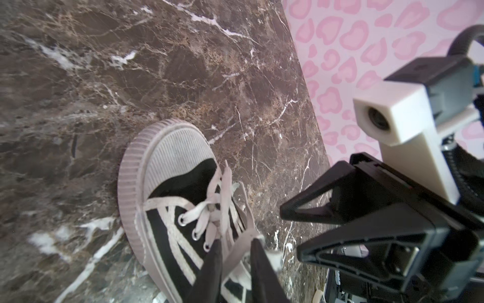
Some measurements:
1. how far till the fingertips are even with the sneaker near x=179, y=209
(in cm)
Something like 4 centimetres.
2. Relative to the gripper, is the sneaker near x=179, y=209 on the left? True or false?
True.
